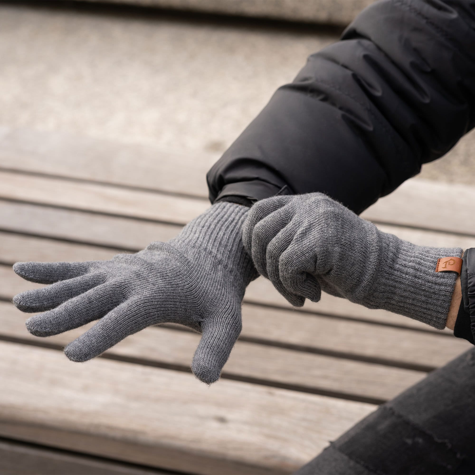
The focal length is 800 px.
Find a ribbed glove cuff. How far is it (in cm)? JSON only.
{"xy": [413, 280], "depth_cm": 61.1}
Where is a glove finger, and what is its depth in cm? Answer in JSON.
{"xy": [114, 328], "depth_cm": 58.3}
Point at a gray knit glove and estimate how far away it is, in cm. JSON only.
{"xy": [150, 292], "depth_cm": 60.6}
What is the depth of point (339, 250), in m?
0.598
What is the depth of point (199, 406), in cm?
76.7
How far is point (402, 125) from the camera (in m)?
0.684
